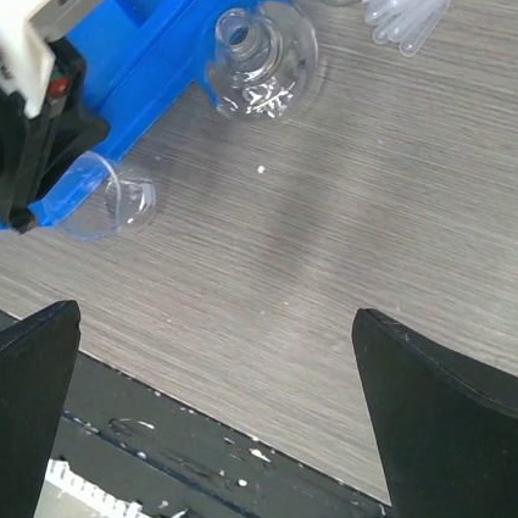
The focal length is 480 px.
<question>Set the gripper width for the glassware at (x=260, y=72): how wide is it?
1) 9.5 inches 2) 2.9 inches 3) 5.3 inches 4) 17.0 inches</question>
<answer>2)</answer>
<question>I'm wondering how far the blue bin at (x=138, y=39) is from the glassware at (x=260, y=72).
1) 3.2 inches 2) 6.5 inches 3) 1.6 inches</question>
<answer>1)</answer>
